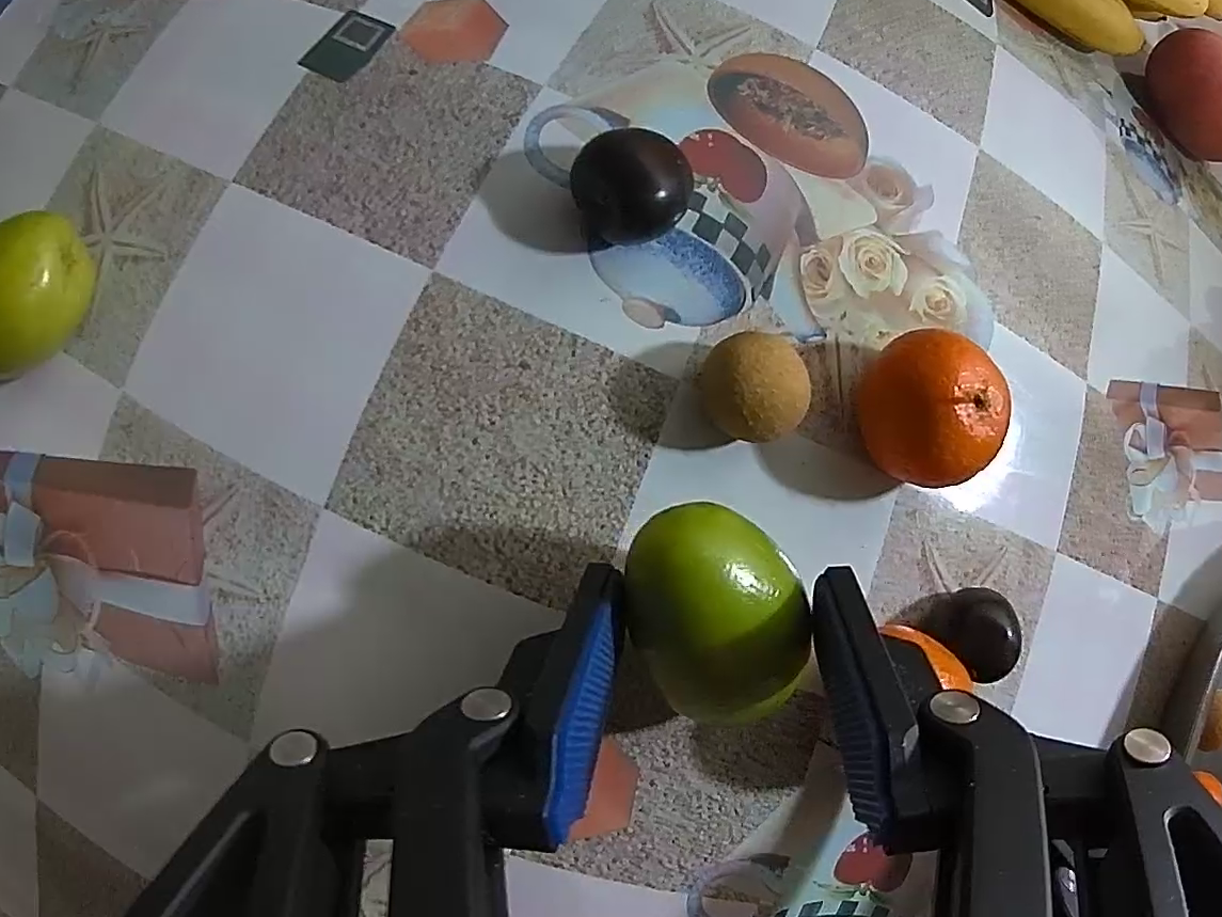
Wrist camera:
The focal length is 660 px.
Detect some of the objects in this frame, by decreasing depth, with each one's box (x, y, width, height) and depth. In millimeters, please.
- dark purple round fruit: [919, 586, 103, 97], 153 mm
- orange fruit: [855, 328, 156, 159], 145 mm
- dark purple round fruit: [569, 127, 125, 117], 142 mm
- orange fruit: [879, 623, 93, 70], 135 mm
- green fruit: [624, 502, 187, 222], 109 mm

